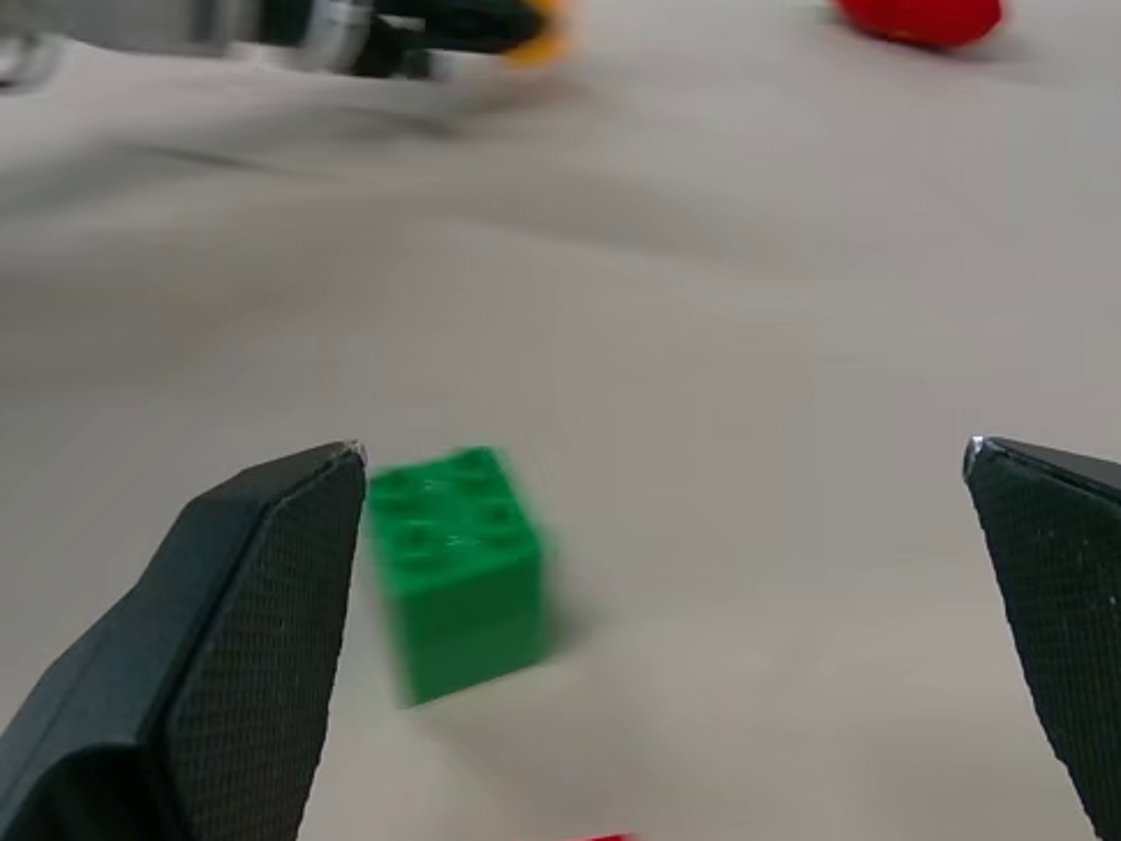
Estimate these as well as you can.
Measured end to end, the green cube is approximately 47 millimetres.
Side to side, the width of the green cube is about 31 millimetres.
